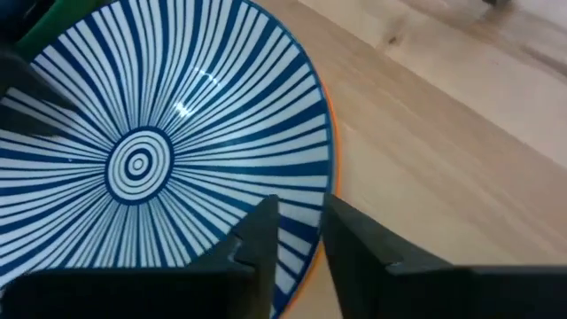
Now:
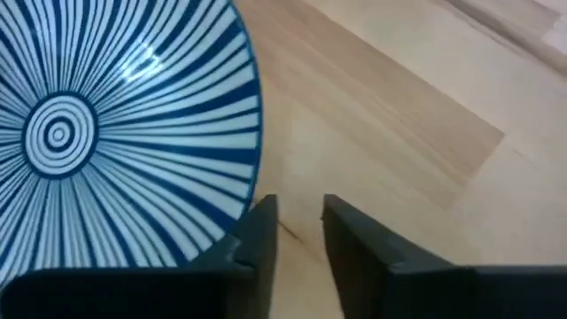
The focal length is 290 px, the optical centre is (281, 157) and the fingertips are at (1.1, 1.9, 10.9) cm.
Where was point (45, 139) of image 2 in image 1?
[126, 169]
